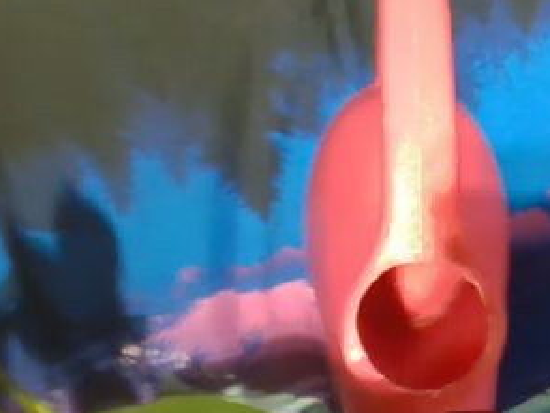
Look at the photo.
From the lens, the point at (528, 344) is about 49.1 cm away.
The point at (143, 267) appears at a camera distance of 51.4 cm.
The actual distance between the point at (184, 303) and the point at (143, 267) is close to 3.3 cm.
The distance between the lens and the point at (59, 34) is 49.8 cm.
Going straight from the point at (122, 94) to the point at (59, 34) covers 4.9 cm.
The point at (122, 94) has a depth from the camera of 50.0 cm.
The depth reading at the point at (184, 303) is 51.4 cm.
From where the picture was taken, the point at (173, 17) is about 48.8 cm away.
